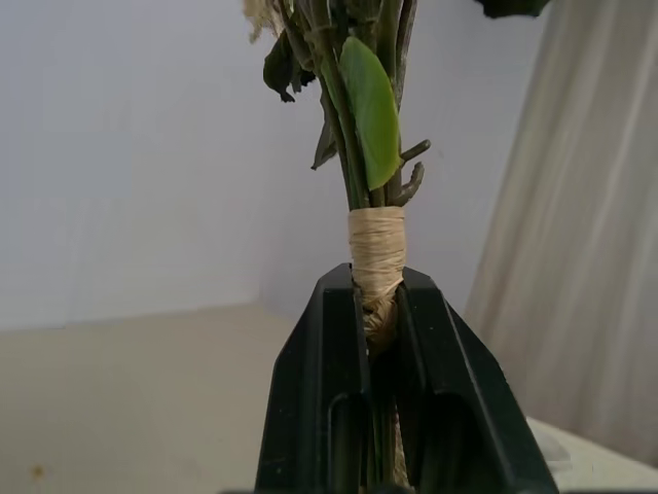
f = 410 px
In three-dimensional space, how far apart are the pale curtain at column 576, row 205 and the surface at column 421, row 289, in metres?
Roughly 1.242 m in a straight line.
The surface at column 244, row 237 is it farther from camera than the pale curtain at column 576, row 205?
No
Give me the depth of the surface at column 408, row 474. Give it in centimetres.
Estimated at 7.0 cm.
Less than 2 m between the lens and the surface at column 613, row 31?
Yes
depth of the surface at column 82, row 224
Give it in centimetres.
About 52.8 cm from the camera.
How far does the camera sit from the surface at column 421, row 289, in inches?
I'd say 3.1 in.
